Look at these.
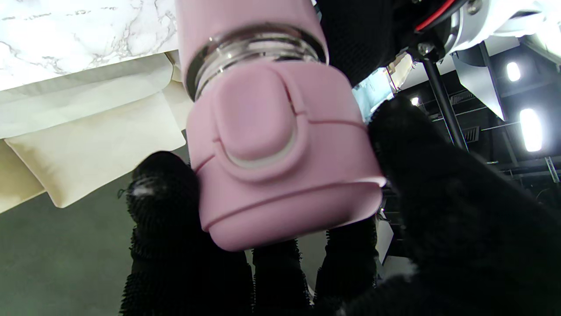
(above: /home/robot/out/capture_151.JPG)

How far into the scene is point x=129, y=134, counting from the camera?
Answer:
The depth of point x=129, y=134 is 55.4 cm.
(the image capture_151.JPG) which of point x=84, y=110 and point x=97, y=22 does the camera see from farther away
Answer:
Of the pair point x=84, y=110 and point x=97, y=22, the one farther out is point x=84, y=110.
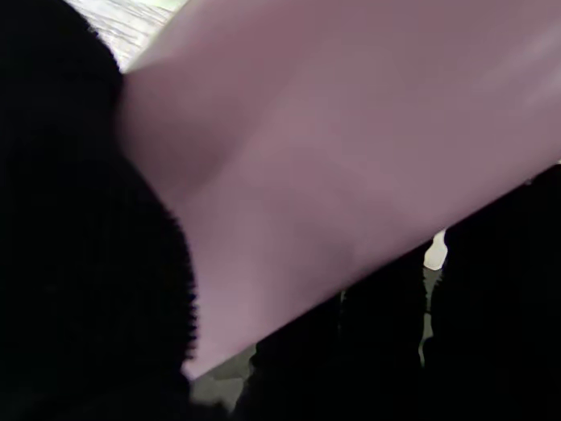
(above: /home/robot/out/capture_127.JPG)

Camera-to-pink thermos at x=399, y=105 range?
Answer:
In this image, the depth of the pink thermos at x=399, y=105 is roughly 7.2 cm.
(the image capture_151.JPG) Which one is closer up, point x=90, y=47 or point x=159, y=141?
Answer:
Point x=90, y=47 and point x=159, y=141 differ in depth, and the closer of them is point x=90, y=47.
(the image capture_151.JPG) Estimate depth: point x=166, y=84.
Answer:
Relative to the camera, point x=166, y=84 sits at a depth of 63.3 cm.
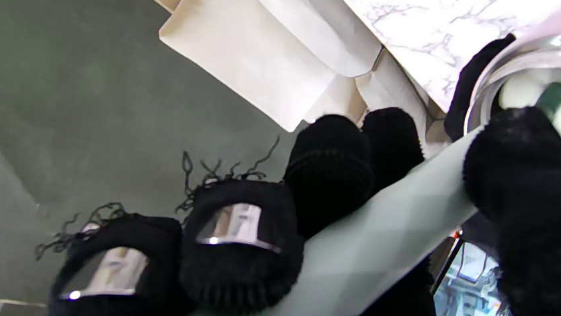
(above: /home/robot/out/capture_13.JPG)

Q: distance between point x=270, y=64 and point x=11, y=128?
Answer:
The distance of point x=270, y=64 from point x=11, y=128 is about 39.0 cm.
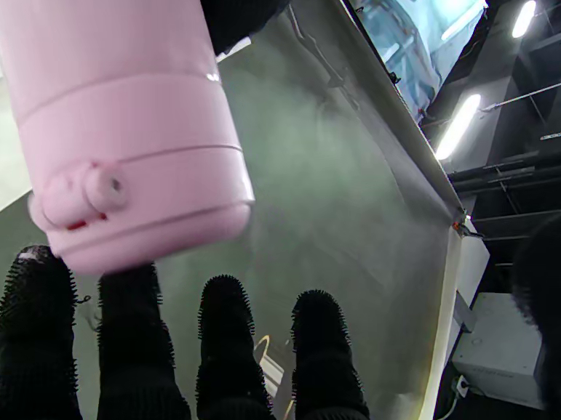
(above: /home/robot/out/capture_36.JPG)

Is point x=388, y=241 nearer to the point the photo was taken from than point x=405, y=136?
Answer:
Yes
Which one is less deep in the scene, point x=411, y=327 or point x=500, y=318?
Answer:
In this photo, of point x=411, y=327 and point x=500, y=318, the one closer to the camera is point x=411, y=327.
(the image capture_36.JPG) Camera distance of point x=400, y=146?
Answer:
Point x=400, y=146 appears at a camera distance of 131.6 cm.
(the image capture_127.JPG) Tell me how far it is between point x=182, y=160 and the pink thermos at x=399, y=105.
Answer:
The vector from point x=182, y=160 to the pink thermos at x=399, y=105 has a length of 4.0 cm.
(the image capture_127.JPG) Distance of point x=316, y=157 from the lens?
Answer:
The range from the camera to point x=316, y=157 is 7.9 cm.
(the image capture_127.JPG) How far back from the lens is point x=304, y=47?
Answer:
By my estimate, point x=304, y=47 is 7.3 cm from the camera.
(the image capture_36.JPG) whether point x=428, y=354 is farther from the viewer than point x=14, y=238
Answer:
Yes
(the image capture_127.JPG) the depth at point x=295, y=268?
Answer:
The estimated depth of point x=295, y=268 from the camera is 9.2 cm.
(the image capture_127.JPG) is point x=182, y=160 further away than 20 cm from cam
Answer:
No
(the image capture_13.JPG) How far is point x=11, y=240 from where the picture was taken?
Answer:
Measured from the camera, point x=11, y=240 is 51.3 cm away.
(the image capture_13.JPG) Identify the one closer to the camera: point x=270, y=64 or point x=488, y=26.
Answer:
Measured from the camera, the closer of point x=270, y=64 and point x=488, y=26 is point x=488, y=26.
